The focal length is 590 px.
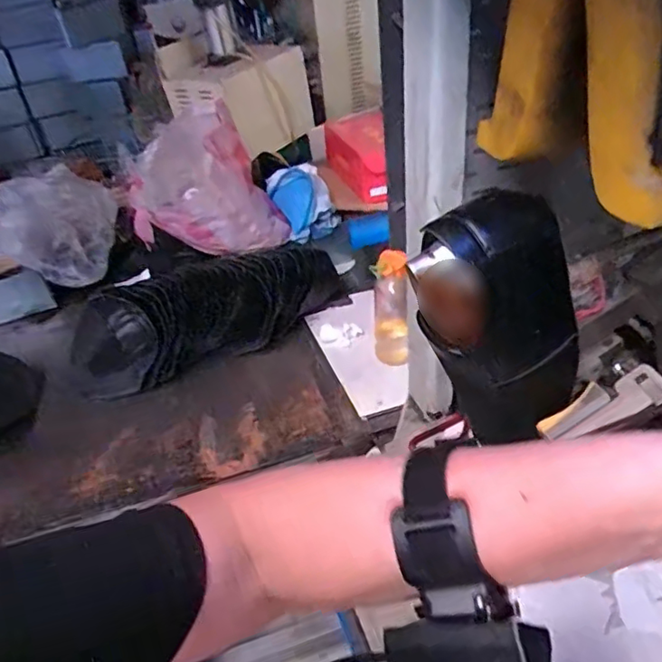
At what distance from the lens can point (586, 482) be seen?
0.769ft

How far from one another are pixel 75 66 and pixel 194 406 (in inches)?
72.25

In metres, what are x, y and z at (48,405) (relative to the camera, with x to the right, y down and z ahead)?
(-0.503, 0.133, 1.052)

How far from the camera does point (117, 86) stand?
2208mm

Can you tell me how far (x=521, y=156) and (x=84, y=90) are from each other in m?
2.364

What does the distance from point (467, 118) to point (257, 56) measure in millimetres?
774

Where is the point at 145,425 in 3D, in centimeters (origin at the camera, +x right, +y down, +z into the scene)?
(-32.4, 16.5, 103.0)

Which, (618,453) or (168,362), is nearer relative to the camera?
(618,453)

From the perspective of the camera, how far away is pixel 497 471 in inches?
10.12

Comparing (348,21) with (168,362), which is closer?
(168,362)

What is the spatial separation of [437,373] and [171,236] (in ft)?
2.145

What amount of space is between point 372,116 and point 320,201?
0.340 meters

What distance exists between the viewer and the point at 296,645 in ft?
4.225

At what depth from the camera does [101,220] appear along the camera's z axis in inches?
52.98

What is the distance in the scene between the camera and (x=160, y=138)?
1.080 m

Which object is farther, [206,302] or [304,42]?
[304,42]

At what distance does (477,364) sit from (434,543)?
0.233 m

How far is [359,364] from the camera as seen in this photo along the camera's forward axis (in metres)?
1.051

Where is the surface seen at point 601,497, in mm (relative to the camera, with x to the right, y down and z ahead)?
(106, 65, 231)

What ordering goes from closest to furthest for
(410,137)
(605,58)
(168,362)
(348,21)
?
(605,58)
(410,137)
(168,362)
(348,21)

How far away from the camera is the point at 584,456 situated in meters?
0.240

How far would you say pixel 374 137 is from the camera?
1.300m

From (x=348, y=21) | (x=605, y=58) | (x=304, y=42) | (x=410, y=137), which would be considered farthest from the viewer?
(x=304, y=42)
